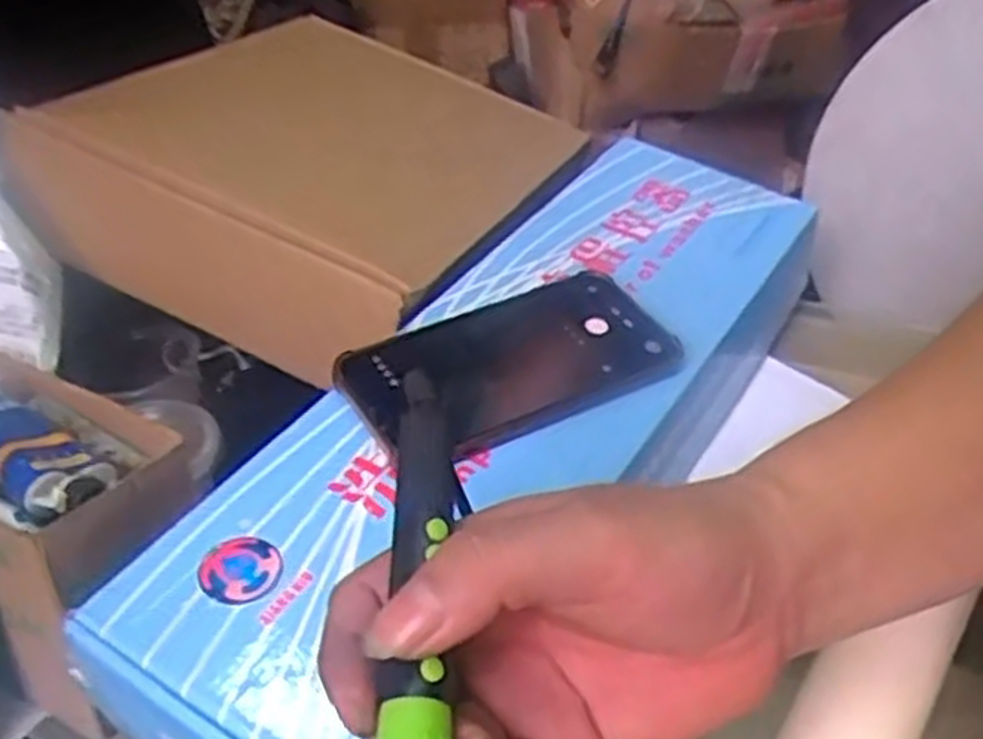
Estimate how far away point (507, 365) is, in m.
0.489
